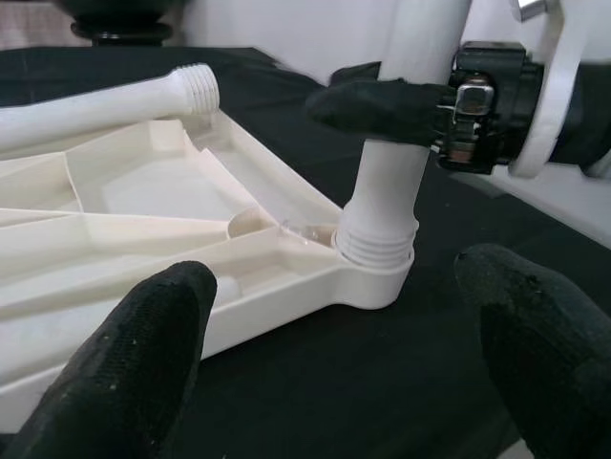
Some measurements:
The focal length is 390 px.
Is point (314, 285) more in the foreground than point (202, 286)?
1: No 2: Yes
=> 1
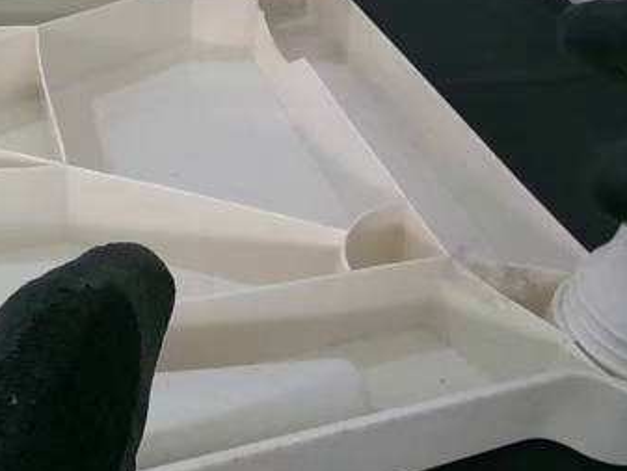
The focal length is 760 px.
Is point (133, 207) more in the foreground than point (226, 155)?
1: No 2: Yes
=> 2
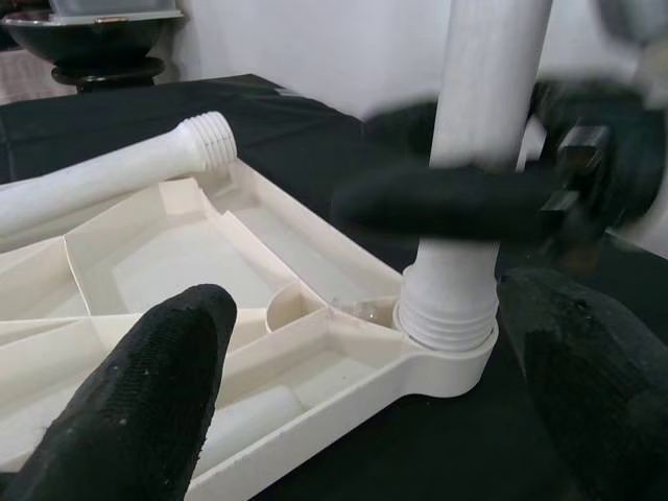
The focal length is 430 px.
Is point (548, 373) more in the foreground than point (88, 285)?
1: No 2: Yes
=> 2
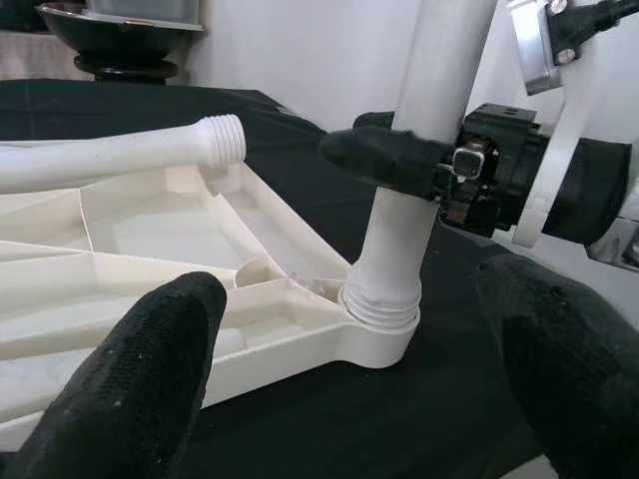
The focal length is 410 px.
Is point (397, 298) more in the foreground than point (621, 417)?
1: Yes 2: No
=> 2
